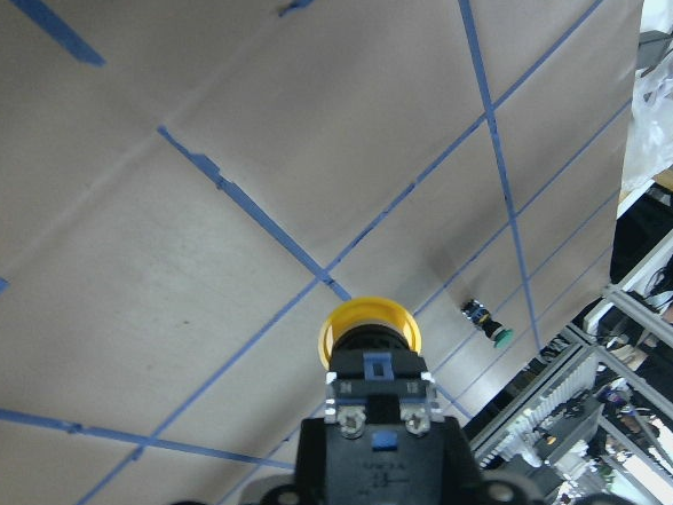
the button at pixel (369, 308) distance to camera ... 0.20 m
the spot at (271, 144) distance to camera ... 0.40 m
the spot at (32, 255) distance to camera ... 0.33 m
the spot at (58, 449) distance to camera ... 0.45 m
the spot at (345, 86) distance to camera ... 0.41 m
the spot at (73, 2) distance to camera ... 0.26 m
camera-to-spot at (6, 112) distance ... 0.27 m
the spot at (551, 312) distance from viewpoint ... 1.17 m
